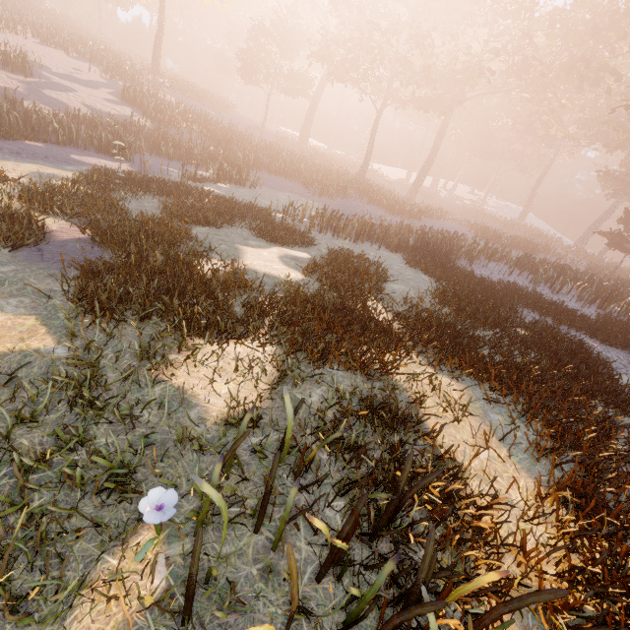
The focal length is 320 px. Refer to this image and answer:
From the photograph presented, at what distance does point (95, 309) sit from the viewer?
16.7ft

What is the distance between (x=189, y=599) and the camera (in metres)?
2.13

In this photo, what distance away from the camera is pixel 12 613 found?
6.98ft

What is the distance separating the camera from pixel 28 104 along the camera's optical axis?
17484 millimetres

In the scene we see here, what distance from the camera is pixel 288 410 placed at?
3441 millimetres

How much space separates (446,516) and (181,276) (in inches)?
231

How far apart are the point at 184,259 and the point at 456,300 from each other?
842 centimetres

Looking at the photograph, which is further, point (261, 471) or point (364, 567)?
point (261, 471)

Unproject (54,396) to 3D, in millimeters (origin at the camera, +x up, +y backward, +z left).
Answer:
(-936, -3631, 3001)

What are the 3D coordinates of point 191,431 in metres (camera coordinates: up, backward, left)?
(-1.38, -3.72, 1.46)

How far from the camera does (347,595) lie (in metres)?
2.49

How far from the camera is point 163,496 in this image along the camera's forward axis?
102 inches

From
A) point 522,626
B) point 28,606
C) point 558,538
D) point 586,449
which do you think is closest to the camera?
point 28,606

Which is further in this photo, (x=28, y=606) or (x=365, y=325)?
(x=365, y=325)

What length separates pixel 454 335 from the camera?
298 inches

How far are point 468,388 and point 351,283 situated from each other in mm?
4452

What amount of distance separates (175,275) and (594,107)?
5618 cm

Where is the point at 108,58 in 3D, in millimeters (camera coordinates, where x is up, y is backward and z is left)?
(26075, -32031, 20970)

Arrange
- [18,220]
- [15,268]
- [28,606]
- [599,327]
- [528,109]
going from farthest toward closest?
[528,109] > [599,327] > [18,220] > [15,268] > [28,606]

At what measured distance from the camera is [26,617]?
6.99ft

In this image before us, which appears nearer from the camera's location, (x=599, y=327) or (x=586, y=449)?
(x=586, y=449)

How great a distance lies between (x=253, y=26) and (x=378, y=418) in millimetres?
48743

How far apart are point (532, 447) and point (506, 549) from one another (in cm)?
225
